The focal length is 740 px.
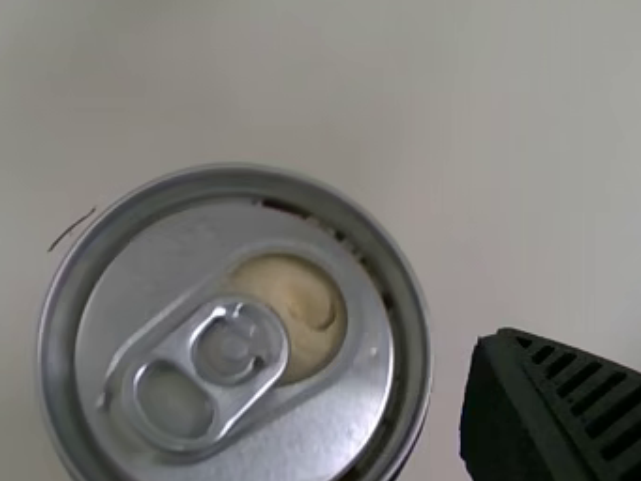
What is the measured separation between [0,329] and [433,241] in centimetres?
15.8

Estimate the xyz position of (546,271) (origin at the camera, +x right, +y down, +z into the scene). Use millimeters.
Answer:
(81, 12, 273)

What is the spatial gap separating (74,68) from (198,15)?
0.054 meters

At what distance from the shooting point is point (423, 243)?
0.273 meters

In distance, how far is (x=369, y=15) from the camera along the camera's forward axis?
1.005 feet

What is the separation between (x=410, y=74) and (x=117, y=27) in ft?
0.388

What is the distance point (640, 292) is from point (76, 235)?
0.205 metres

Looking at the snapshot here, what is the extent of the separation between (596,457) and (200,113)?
22.4cm

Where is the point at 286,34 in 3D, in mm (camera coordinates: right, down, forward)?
(-14, -82, 300)

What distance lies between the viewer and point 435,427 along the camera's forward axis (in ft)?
0.818

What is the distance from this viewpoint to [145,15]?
29.7cm

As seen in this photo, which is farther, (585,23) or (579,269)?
(585,23)

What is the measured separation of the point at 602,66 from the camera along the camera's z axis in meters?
0.307

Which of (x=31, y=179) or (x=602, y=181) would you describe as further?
(x=602, y=181)

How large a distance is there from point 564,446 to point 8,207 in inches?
8.95

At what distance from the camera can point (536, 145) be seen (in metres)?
0.292

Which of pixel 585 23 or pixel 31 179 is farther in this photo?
pixel 585 23

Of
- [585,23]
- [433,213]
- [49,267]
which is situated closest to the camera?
[49,267]

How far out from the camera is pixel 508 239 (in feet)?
0.907

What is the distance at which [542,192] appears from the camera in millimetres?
285

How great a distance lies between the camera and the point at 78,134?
27.6 centimetres

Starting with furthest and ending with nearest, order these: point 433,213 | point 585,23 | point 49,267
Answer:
point 585,23 → point 433,213 → point 49,267

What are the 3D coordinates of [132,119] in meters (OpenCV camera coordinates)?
(-0.072, -0.046, 0.280)
